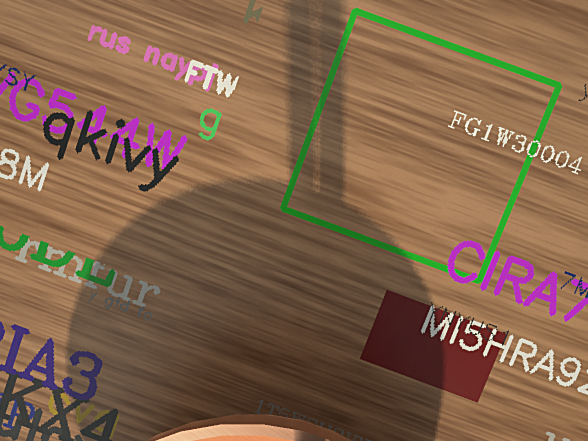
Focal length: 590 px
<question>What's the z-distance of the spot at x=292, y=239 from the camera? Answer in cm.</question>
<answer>19.6 centimetres</answer>
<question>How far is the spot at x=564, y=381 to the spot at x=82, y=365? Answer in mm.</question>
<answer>164 millimetres</answer>
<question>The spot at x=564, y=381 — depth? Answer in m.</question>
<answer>0.196 metres</answer>
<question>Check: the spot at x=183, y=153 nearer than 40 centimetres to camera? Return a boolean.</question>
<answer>True</answer>
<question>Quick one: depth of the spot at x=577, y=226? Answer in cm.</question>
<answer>19.1 centimetres</answer>
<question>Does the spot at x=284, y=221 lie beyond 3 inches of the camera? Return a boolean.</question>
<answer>True</answer>
